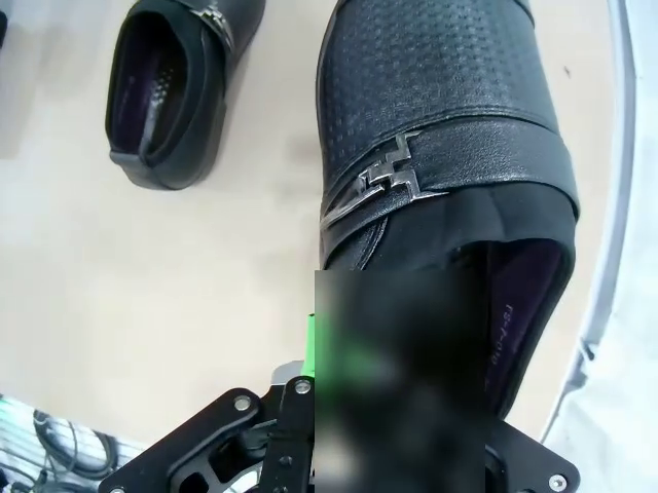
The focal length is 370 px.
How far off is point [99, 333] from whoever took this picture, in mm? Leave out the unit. 322
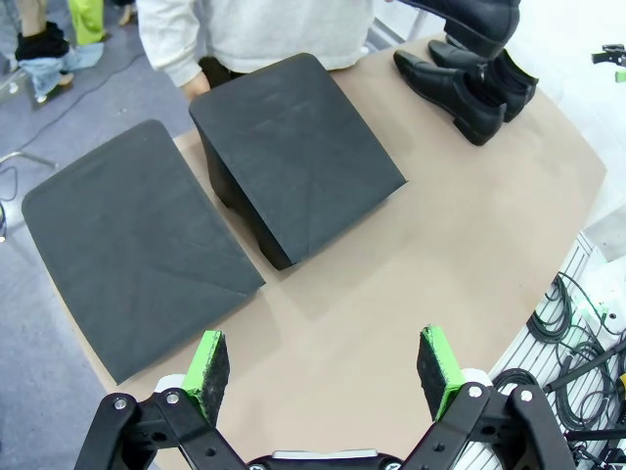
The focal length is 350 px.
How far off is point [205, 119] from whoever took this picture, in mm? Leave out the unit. 416
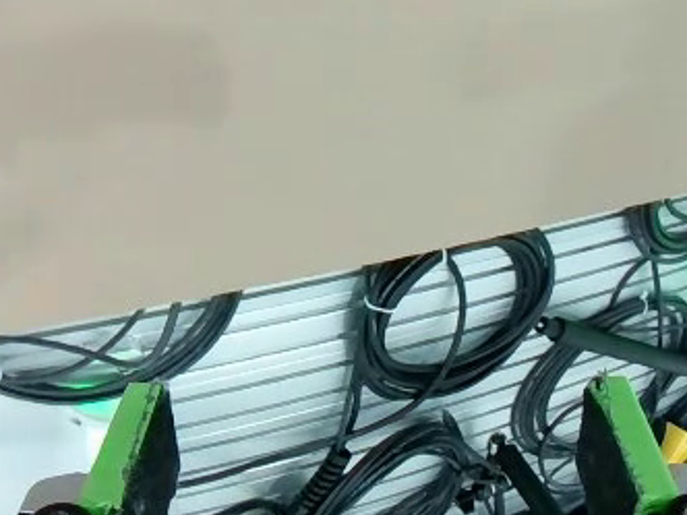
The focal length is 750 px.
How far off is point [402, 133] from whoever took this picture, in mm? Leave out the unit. 320
